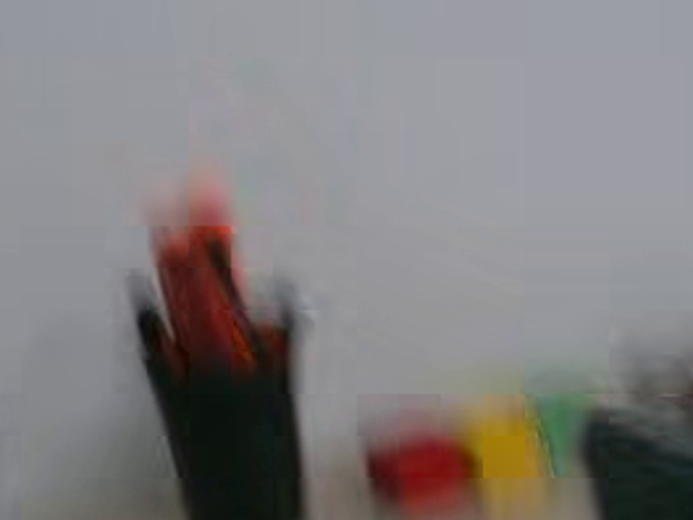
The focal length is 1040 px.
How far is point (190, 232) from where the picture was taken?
20.76 inches

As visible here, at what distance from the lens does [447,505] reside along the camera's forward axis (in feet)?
1.841

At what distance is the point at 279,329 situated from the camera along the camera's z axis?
524 millimetres

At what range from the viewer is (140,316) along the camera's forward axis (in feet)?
1.664

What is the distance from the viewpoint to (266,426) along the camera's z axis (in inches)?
20.15

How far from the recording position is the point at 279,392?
51.5cm
